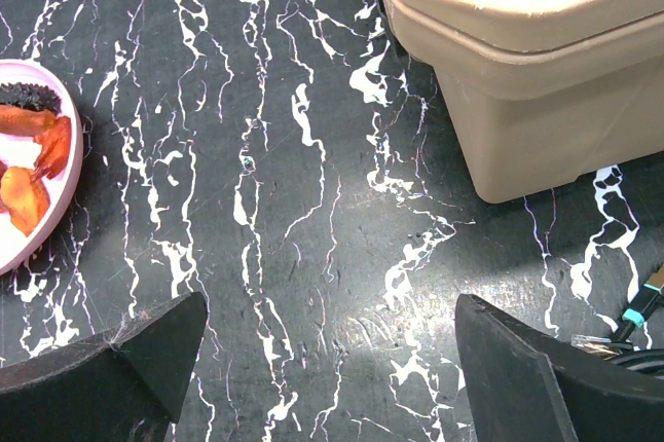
Prompt: The orange-red food located at (23, 190) width, in mm?
Response: My estimate is 33 mm.

Prompt: Which of these is closer to the viewer: the orange-red food located at (23, 190) or the large tan toolbox?
Response: That's the large tan toolbox.

